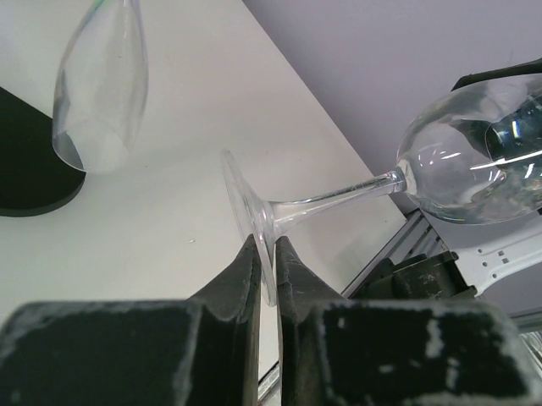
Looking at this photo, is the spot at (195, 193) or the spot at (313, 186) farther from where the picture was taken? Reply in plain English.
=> Of the spot at (195, 193) and the spot at (313, 186), the more distant from the viewpoint is the spot at (313, 186).
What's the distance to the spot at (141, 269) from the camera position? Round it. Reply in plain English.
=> The estimated depth of the spot at (141, 269) from the camera is 36cm.
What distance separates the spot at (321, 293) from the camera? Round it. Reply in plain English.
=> From the viewpoint of this photo, the spot at (321, 293) is 8cm away.
